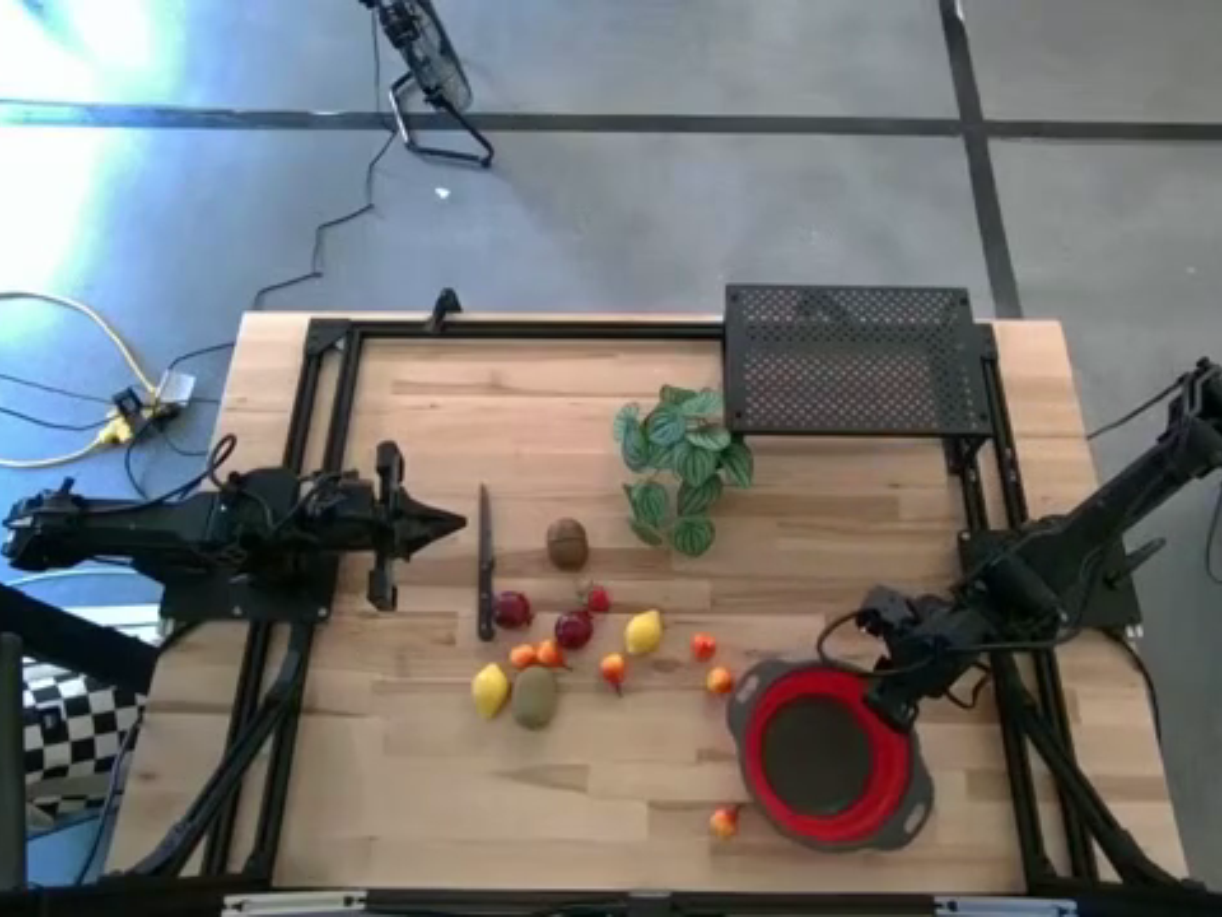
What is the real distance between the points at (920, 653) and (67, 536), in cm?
87.8
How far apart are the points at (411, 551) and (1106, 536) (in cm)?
69.0
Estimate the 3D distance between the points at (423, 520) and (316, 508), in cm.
11.3
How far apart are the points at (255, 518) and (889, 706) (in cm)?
64.4
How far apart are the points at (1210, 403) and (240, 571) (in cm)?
100.0
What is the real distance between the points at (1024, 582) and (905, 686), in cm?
17.0
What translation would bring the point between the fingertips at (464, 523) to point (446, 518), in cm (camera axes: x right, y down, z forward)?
-1.8, -0.6, -0.8
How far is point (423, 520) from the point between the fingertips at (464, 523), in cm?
4.5
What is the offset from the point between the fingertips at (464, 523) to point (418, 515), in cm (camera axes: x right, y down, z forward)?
-4.7, -0.9, -1.4
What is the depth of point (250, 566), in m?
0.90
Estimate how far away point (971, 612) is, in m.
0.75
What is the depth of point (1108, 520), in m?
0.71
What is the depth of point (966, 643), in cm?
71.3
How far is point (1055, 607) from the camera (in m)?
0.72
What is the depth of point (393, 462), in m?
0.89
